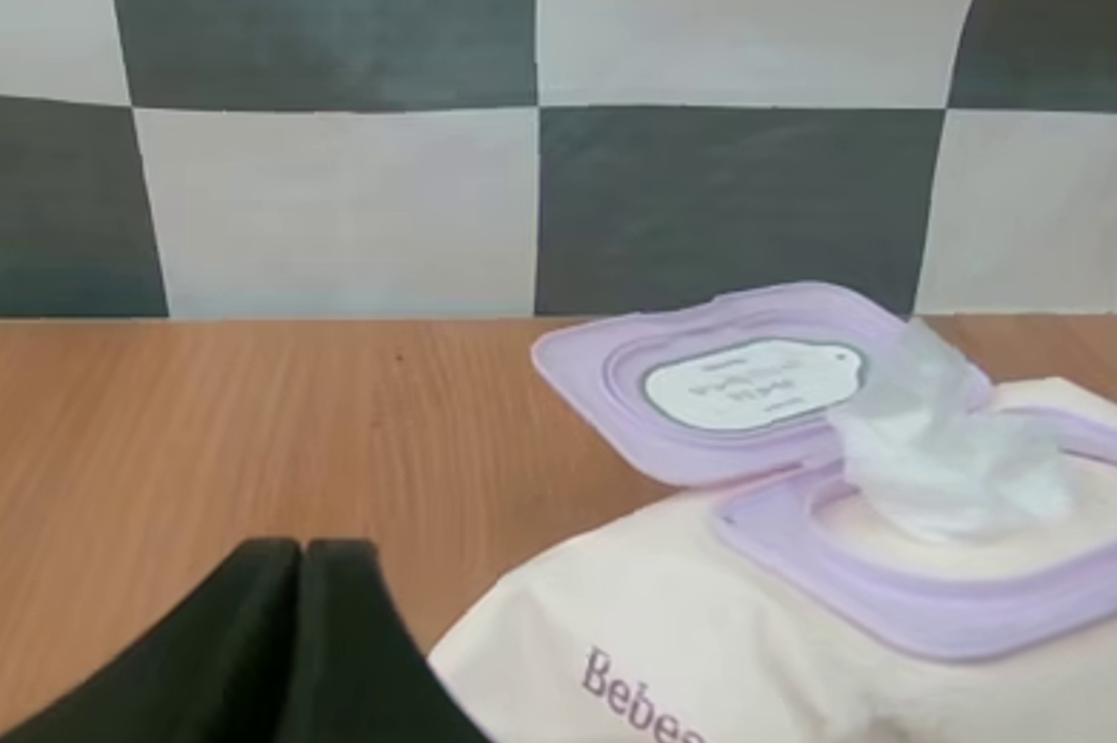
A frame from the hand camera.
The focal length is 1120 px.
> Which way should the wrist shift in the image, right or left, to go from hovering above the open lid @ (727, 381) to hovering above the wipe @ (947, 458)? Return JSON.
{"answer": "right"}
> Suppose the camera faces due south. Is the open lid @ (727, 381) on the east or west side of the wipe @ (947, 458)? Return JSON.
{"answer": "east"}
